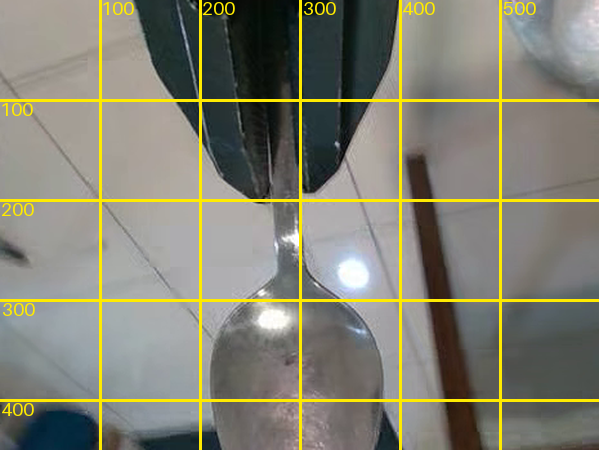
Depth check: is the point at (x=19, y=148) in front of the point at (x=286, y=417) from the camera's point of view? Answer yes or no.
No.

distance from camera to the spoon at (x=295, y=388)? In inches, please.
~4.5 inches.

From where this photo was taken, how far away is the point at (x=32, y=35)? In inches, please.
~37.3 inches.

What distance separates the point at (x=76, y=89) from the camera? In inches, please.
~38.9 inches.

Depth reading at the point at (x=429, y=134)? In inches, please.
~38.5 inches.

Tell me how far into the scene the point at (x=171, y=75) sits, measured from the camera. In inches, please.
~3.0 inches.

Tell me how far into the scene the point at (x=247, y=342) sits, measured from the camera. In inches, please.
~4.7 inches.

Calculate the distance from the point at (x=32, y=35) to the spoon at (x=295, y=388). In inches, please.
~40.0 inches.

